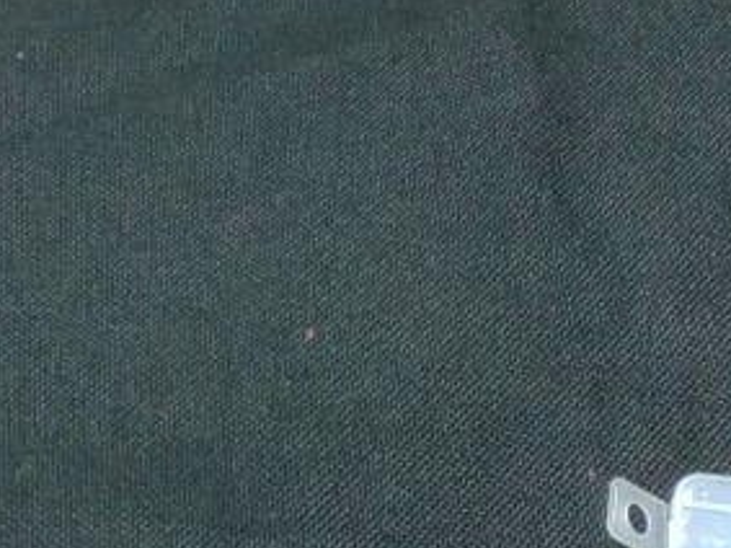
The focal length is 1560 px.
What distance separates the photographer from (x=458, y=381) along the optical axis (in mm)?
397

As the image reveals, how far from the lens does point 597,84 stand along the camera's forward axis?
45.8cm

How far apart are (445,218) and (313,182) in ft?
0.126

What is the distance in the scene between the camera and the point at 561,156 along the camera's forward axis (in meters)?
0.441

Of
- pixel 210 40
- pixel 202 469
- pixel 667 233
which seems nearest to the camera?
pixel 202 469

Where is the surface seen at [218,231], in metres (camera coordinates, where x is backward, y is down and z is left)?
(-0.426, -0.012, 0.040)

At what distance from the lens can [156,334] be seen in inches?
15.98

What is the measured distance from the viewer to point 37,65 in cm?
46.3

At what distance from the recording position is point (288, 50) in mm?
466

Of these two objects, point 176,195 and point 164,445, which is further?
point 176,195

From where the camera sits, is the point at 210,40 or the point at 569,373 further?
the point at 210,40

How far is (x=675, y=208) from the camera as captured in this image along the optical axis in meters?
0.431

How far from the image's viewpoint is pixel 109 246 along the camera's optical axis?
423 mm

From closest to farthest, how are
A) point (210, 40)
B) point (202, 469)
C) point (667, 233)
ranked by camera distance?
point (202, 469) → point (667, 233) → point (210, 40)

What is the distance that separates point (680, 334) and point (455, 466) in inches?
2.78

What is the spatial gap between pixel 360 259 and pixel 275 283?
2.4 cm

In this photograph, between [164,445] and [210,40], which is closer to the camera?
[164,445]

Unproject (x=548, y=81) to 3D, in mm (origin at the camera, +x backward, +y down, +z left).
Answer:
(-458, -55, -53)

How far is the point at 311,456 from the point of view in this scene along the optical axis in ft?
1.259

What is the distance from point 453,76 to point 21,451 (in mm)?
167

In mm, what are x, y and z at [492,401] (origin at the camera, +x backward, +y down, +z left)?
(-393, 32, -32)

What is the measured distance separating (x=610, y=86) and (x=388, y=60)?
64 mm

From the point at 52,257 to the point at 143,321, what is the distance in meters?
0.034
